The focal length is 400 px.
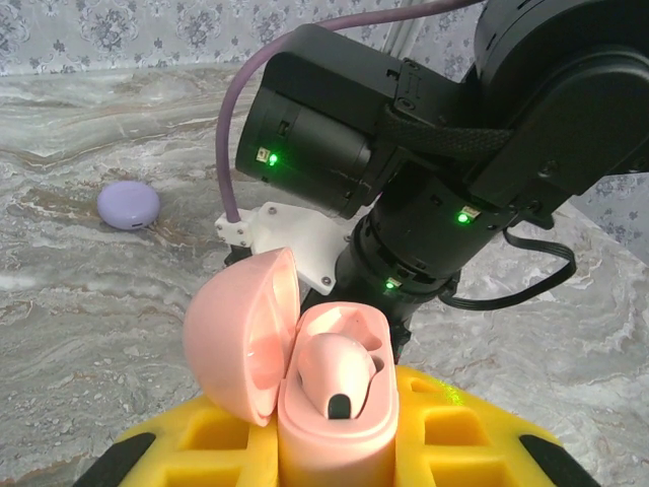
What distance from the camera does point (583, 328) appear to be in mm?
436

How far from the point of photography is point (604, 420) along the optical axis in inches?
14.31

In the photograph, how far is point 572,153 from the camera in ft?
0.409

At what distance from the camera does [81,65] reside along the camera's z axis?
1.580 feet

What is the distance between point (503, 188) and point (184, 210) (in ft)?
1.012

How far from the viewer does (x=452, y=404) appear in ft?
0.231

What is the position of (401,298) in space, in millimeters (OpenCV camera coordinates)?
(38, 29, 213)

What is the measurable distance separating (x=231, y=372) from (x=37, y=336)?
0.282m

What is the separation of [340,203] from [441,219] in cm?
4.5

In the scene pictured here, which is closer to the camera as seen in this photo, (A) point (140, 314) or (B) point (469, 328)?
(A) point (140, 314)

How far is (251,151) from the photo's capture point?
168 millimetres

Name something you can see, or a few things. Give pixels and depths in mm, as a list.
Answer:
- purple disc (129,204): 337 mm
- pink charging case (340,416): 62 mm

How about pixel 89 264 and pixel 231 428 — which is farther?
pixel 89 264

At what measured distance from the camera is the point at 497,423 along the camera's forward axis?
6.5cm

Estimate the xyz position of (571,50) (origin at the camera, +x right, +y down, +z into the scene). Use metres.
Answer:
(0.071, -0.057, 0.115)

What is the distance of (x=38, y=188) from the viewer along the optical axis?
0.343 metres

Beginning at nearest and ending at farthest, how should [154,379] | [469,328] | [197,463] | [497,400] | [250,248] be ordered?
[197,463], [250,248], [154,379], [497,400], [469,328]

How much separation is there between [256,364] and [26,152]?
414 mm
